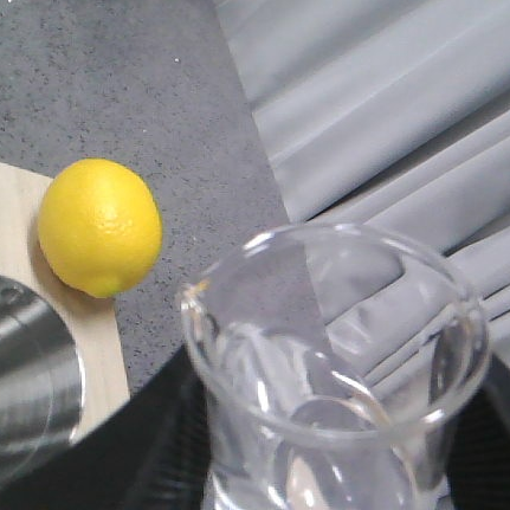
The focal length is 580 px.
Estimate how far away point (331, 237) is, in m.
0.109
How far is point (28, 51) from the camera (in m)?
0.448
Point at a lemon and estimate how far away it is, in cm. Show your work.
Position in the image: (99, 220)
Opposite edges: (70, 165), (127, 288)
Apparent size = sqrt((127 - 70)^2 + (288 - 165)^2) = 136 px
Physical size ≈ 7.8 cm
Distance from the camera = focal length * physical size / apparent size = 580 * 7.8 / 136 = 33.3 cm
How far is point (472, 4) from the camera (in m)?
0.688
